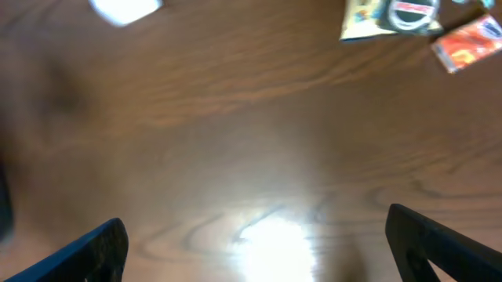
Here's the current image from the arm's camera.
Along the gripper's own axes, the green packet at pixel (359, 30) is offset from the fingertips by one hundred sixty-eight millimetres right, sixty-four millimetres up and three hundred fifty-four millimetres forward.
Ignoring sideways offset, the small orange packet at pixel (473, 41) is ahead of the fingertips along the tool axis by three hundred twelve millimetres.
The in-plane displacement between the gripper axis and the small orange packet at pixel (473, 41) amounts to three hundred fifteen millimetres right and forty-nine millimetres up.
